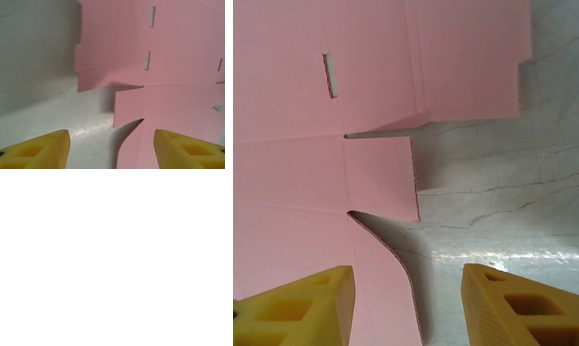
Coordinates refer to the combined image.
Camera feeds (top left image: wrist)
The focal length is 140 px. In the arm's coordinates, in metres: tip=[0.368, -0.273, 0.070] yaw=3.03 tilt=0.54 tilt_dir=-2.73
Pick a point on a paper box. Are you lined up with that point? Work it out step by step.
Paper box: pixel (175, 53)
Where the gripper would land: (88, 113)
Gap right in the picture: about 0.112 m
Gap up in the picture: about 0.058 m
Picture right, in the arm's axes = (cos(yaw), sin(yaw)) = (cos(3.03), sin(3.03)) = (-0.994, 0.111)
Picture up, in the arm's axes = (-sin(yaw), cos(yaw)) = (-0.111, -0.994)
Move = gap right * picture right + gap up * picture up = 0.112 * (-0.994, 0.111) + 0.058 * (-0.111, -0.994) = (-0.118, -0.045) m
Goal = tip + move = (0.368, -0.273) + (-0.118, -0.045) = (0.250, -0.318) m
Distance to move = sqrt((-0.118)^2 + (-0.045)^2) = 0.126 m
Lined up (within 0.02 m)? 0.126 >= 0.02, so no
